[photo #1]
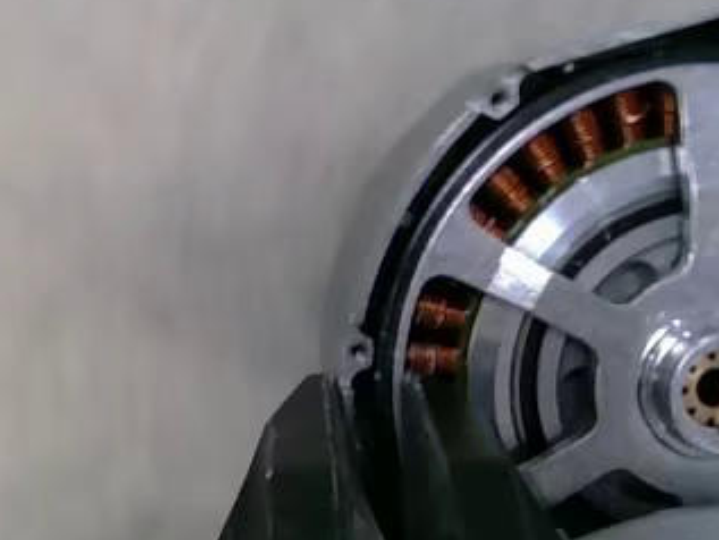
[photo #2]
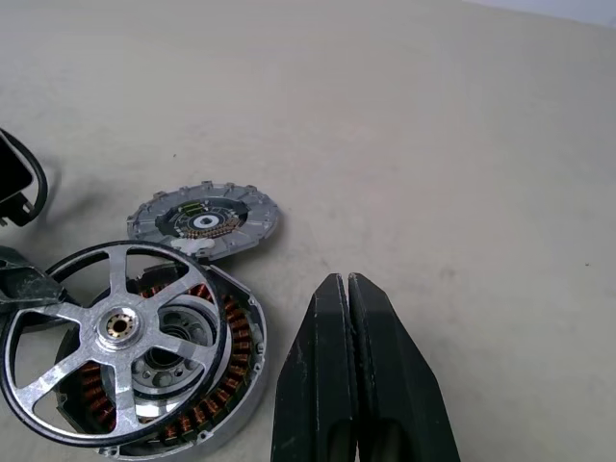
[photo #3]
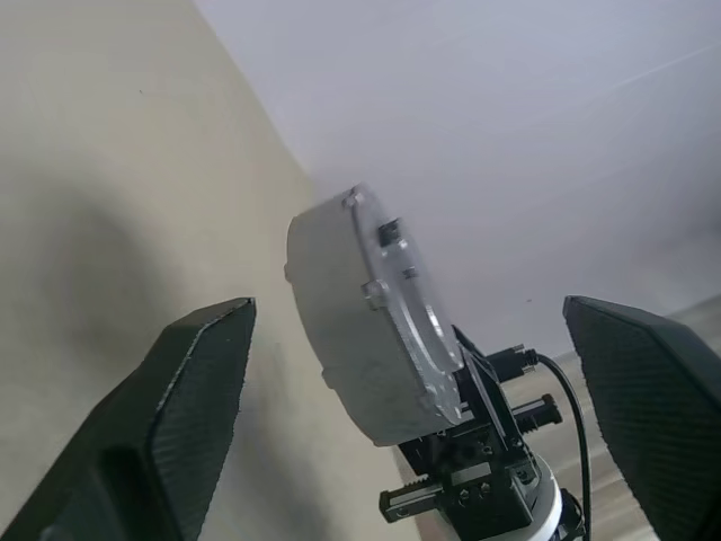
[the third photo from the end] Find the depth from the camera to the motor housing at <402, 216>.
The range from the camera to the motor housing at <402, 216> is 4.0 inches.

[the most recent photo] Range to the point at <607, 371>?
The scene depth at the point at <607, 371> is 3.3 inches.

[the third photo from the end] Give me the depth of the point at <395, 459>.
Measured from the camera, the point at <395, 459> is 3.9 inches away.

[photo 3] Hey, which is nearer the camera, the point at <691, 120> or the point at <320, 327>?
Of the point at <691, 120> and the point at <320, 327>, the lower depth value goes to the point at <320, 327>.

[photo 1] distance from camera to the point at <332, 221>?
From the lens, the point at <332, 221> is about 4.8 inches away.

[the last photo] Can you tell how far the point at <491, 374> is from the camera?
The image puts the point at <491, 374> at a depth of 7.9 inches.

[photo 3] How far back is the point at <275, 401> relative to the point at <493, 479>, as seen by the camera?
Relative to the camera, the point at <275, 401> is deeper than the point at <493, 479> by 3.5 inches.

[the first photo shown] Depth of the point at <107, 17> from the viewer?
The z-distance from the camera to the point at <107, 17> is 4.4 inches.

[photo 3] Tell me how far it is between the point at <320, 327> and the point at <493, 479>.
The distance separating the point at <320, 327> and the point at <493, 479> is roughly 4.6 inches.

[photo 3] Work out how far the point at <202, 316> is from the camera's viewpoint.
The point at <202, 316> has a depth from the camera of 3.4 inches.

